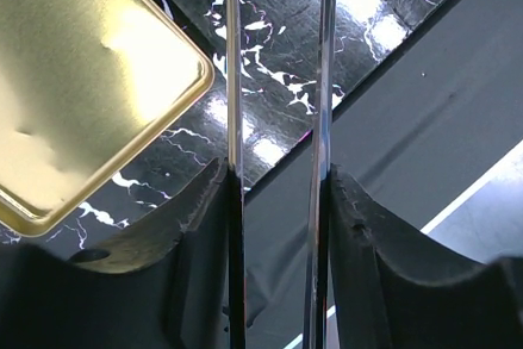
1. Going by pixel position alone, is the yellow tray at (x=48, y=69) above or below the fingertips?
above
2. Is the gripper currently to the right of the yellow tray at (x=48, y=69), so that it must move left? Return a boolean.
true
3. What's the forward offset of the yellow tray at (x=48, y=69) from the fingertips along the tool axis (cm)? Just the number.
12.0
